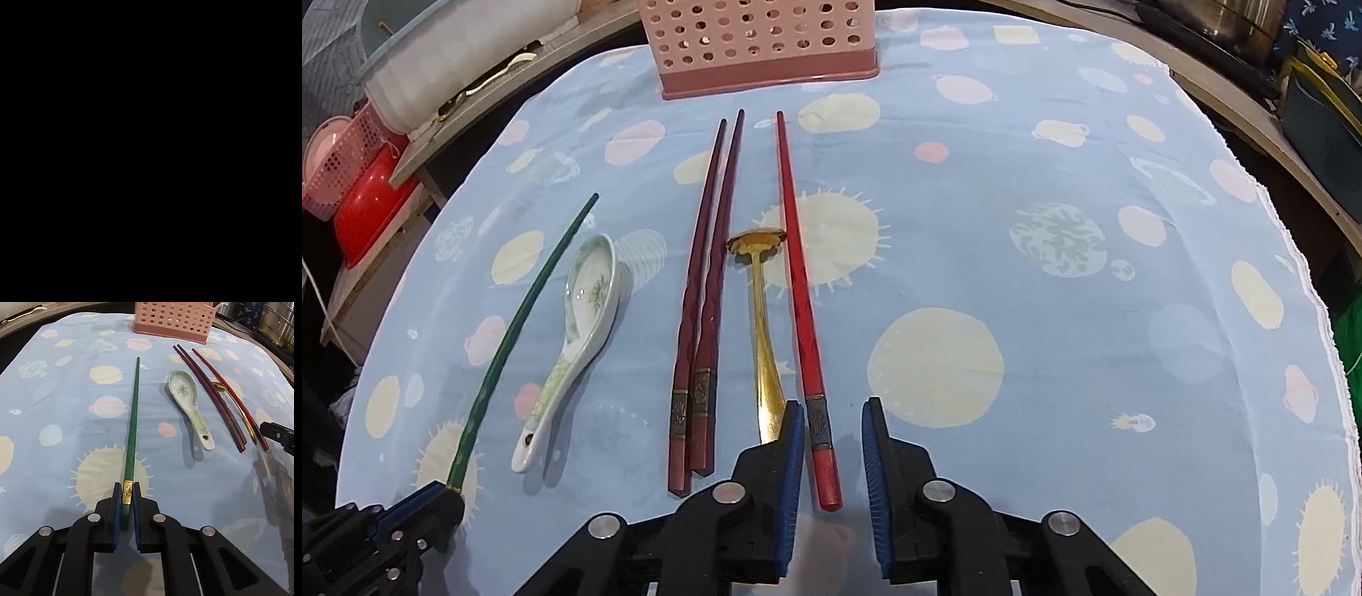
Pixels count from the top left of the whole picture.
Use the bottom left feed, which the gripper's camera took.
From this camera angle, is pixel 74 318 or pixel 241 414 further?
pixel 74 318

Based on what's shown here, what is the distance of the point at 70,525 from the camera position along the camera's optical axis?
104mm

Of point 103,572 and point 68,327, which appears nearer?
point 103,572

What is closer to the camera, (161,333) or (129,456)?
(129,456)

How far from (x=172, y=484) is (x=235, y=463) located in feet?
0.271

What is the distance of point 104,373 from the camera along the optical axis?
19.8cm

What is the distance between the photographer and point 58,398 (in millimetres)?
164

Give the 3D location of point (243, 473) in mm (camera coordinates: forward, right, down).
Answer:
(155, 109, 27)

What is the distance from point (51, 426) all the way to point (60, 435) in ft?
0.061

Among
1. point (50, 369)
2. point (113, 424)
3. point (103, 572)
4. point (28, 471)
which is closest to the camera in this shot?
point (103, 572)

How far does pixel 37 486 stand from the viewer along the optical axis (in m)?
0.114

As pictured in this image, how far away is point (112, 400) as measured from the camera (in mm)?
175

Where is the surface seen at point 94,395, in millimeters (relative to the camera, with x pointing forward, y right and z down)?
(175, -61, -64)

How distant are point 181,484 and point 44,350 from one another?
12.68 inches

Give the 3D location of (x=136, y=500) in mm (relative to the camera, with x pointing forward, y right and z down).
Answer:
(95, -6, 32)

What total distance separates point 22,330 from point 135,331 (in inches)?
12.72

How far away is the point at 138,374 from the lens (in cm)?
20.6

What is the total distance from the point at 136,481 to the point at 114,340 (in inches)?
10.58

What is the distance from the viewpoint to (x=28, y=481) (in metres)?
0.114

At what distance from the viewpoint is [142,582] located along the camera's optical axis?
0.091m

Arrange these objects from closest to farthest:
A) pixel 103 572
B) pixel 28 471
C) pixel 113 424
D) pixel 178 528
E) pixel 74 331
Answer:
pixel 178 528
pixel 103 572
pixel 28 471
pixel 113 424
pixel 74 331

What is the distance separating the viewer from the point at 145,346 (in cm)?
25.6

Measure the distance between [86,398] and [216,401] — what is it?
0.170 metres
